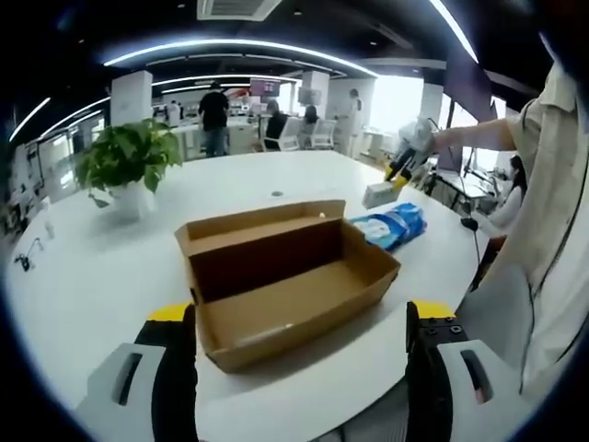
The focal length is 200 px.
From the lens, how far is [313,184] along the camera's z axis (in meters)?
0.747

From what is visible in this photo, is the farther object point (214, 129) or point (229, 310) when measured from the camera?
point (214, 129)

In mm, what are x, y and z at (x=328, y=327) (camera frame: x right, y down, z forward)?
(37, 151, 242)

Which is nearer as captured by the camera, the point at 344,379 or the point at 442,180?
the point at 344,379

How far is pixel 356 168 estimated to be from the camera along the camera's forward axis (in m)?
1.037

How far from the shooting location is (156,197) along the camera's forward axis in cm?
56.0

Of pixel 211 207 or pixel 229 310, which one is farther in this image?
pixel 211 207

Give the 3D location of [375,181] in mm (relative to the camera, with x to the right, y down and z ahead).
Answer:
(355, -180, 871)

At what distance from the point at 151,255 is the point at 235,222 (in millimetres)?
220

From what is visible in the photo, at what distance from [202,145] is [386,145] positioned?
13.521 feet

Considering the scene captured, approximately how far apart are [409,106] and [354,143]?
86.31 inches

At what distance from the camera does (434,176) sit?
830 millimetres

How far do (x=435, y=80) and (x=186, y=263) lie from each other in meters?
5.631

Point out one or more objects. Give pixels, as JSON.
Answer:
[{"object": "white worktop", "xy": [92, 276]}]

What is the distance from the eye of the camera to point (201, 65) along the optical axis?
378.4 centimetres

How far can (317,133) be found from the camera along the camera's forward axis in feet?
10.396

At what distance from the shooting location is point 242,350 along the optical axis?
16.2cm

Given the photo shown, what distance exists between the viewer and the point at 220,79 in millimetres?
4689
